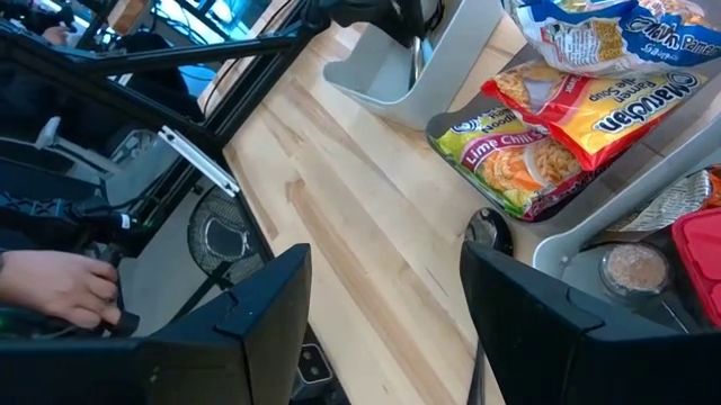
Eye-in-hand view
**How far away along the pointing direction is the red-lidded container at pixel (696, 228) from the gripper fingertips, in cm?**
9.2 centimeters

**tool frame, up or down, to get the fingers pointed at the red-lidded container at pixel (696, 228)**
down

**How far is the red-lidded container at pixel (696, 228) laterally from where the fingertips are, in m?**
right: 0.182 meters

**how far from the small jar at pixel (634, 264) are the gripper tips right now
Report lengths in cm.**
20.9 centimeters

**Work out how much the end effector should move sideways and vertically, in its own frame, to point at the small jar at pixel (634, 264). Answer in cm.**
right: 16.7 centimeters, then down: 6.5 centimeters

